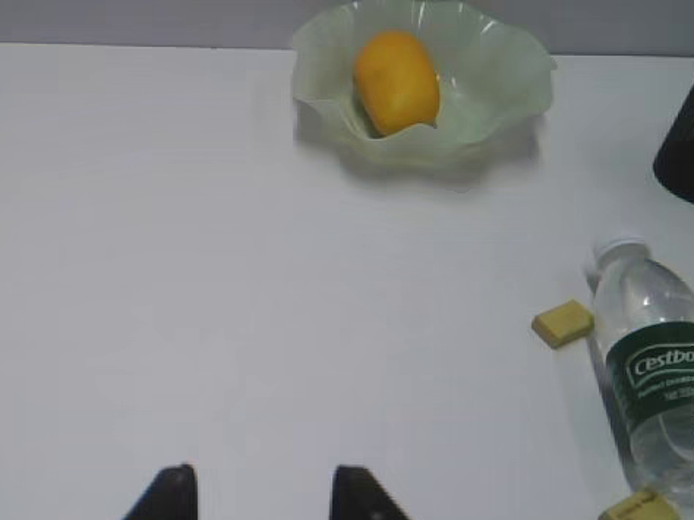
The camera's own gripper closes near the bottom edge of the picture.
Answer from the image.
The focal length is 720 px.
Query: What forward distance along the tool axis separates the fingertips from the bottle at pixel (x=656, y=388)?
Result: Roughly 236 millimetres
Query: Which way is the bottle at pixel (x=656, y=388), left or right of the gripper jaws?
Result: Right
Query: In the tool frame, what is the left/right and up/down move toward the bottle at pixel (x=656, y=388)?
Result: 206 millimetres right, 91 millimetres down
